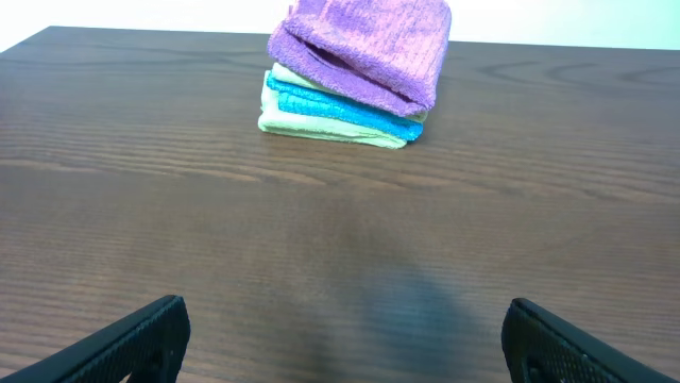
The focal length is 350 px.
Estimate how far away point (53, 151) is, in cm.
35.5
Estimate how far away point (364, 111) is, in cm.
33.4
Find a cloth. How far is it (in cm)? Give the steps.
Pixel: (364, 46)
Edges: (273, 58), (443, 58)
Size in pixels = 443 − 273 = 170 px
Real size ≈ 15.1 cm
Distance from the camera = focal length × real size ÷ size in pixels = 350 × 15.1 ÷ 170 = 31.1 cm
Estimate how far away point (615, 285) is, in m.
0.252
